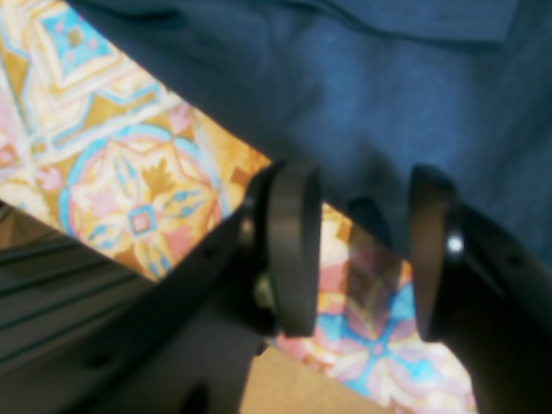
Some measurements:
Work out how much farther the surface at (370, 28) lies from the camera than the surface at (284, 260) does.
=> Roughly 0.073 m
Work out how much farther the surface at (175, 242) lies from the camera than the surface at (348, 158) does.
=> Roughly 0.039 m
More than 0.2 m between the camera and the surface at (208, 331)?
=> No
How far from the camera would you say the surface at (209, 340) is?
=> Roughly 0.077 m
